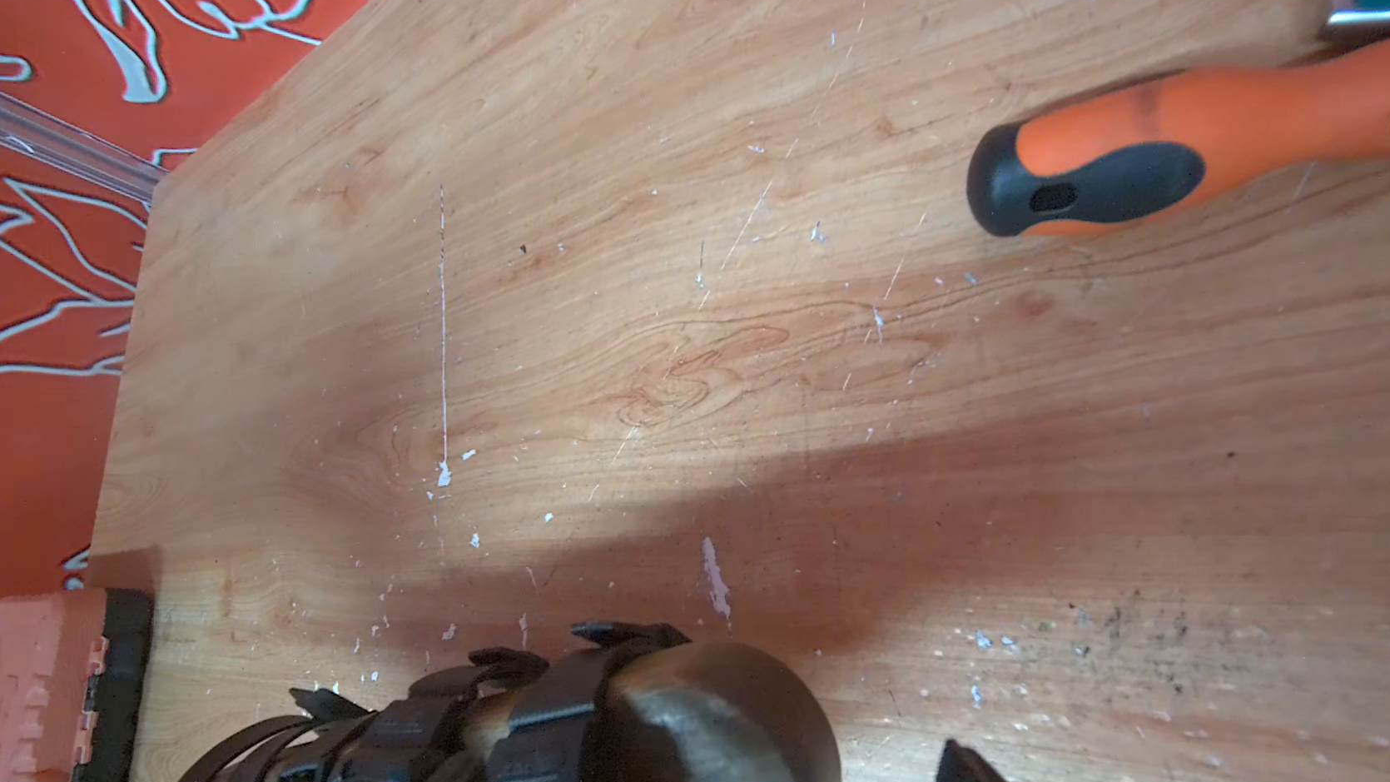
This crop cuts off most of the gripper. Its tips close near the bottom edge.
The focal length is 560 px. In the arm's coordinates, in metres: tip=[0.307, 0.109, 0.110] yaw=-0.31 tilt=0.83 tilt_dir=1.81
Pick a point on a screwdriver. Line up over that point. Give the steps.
Screwdriver: pixel (1145, 165)
Going straight down, the gripper lands at: (756, 760)
Gap right in the image ≈ 0.083 m
Gap up in the image ≈ 0.126 m
Image right, in the arm's axes = (cos(yaw), sin(yaw)) = (cos(-0.31), sin(-0.31)) = (0.952, -0.305)
Image up, in the arm's axes = (-sin(yaw), cos(yaw)) = (0.305, 0.952)
Move = gap right · image right + gap up · image up = 0.083 · (0.952, -0.305) + 0.126 · (0.305, 0.952) = (0.117, 0.095) m
Target = tip + move = (0.307, 0.109) + (0.117, 0.095) = (0.424, 0.204) m
Distance to move = √(0.117² + 0.095²) = 0.151 m
Lined up to begin with (within 0.02 m)? 0.151 ≥ 0.02, so no
